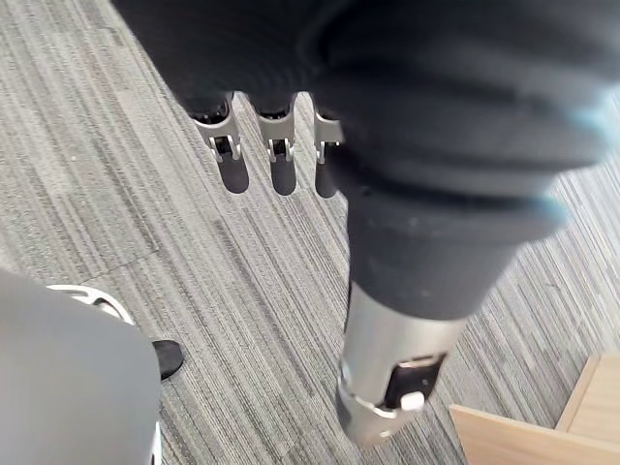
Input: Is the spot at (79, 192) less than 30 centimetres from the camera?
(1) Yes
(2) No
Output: 2
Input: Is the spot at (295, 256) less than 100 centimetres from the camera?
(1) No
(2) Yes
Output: 2
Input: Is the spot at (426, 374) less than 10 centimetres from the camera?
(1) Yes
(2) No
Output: 1
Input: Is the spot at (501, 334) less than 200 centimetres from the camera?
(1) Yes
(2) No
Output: 1
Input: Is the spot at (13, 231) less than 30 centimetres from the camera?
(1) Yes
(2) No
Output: 2
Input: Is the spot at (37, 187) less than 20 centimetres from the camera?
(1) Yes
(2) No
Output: 2
